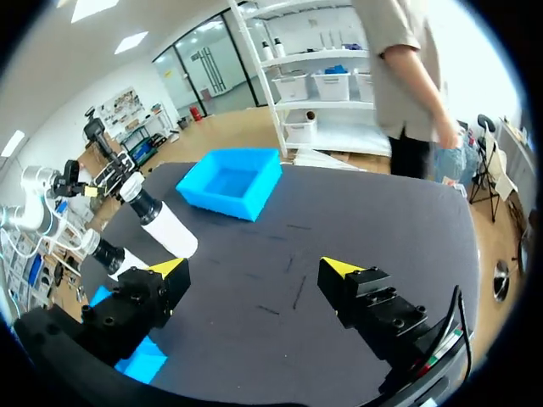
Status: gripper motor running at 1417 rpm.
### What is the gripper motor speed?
The gripper motor is running at 1417 rpm.

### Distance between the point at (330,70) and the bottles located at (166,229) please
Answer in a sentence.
Between the point at (330,70) and the bottles located at (166,229), the distance is 60.3 inches.

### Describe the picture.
A wide-angle view from between two black gripper fingers with yellow tips shows a dark table with a blue box and black-and-white bottles, with a person, white shelves and a white robot arm around it.

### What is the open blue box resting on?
The open blue box is on the dark grey table.

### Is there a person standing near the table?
Yes, a person is standing by the far side of the table.

